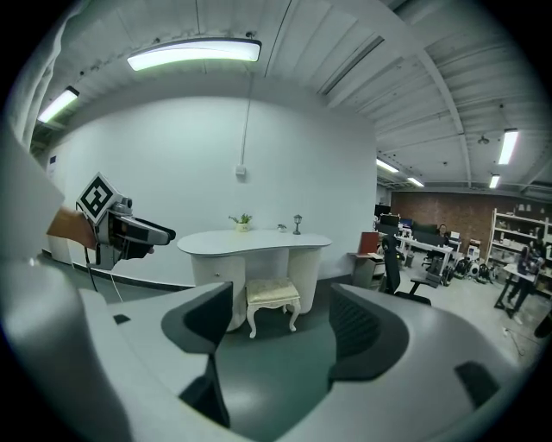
the table at column 254, row 243 vs the surface at column 200, row 137, which is further away

Farther: the surface at column 200, row 137

Tell me how far into the scene the stool at column 273, row 298 sits, measured from the camera. Report lengths in metres. No need to be exact.

It's 0.82 metres away.

what depth is the surface at column 174, row 173 at
Report lengths in metres. No need to be exact.

Looks like 1.04 metres.

Which has the larger depth value, the surface at column 377, row 286 or the surface at column 297, row 323?

My answer is the surface at column 377, row 286.

Next: the surface at column 210, row 142 or the surface at column 337, row 154, which is closer to the camera?

That's the surface at column 210, row 142.

Tell me the distance from the camera to the surface at column 206, row 150. Report lengths in metres. No need to be exact.

1.10 metres, roughly.

Any idea how far the surface at column 206, row 150 is from the table at column 254, row 243 (metres)? No need to be exact.

About 1.03 metres, straight-line.

The stool at column 273, row 298 and the surface at column 174, row 173: distance (metres)? No need to be exact.

Roughly 1.42 metres in a straight line.

